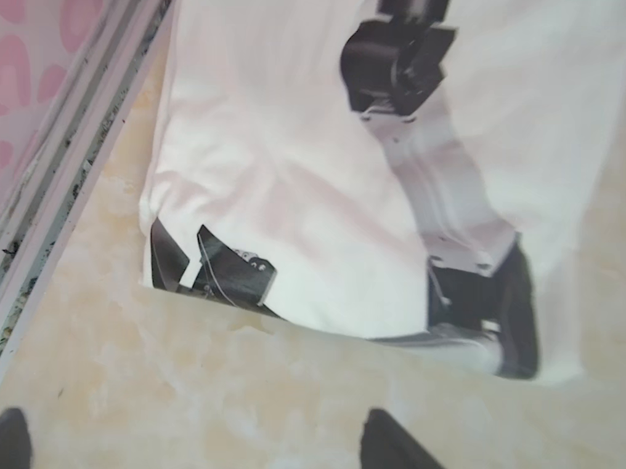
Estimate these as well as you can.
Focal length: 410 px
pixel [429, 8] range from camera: 25.7 cm
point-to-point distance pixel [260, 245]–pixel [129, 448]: 14.8 cm
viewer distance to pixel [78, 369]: 24.5 cm
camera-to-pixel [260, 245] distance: 22.9 cm
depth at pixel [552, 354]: 25.9 cm
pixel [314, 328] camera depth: 24.6 cm
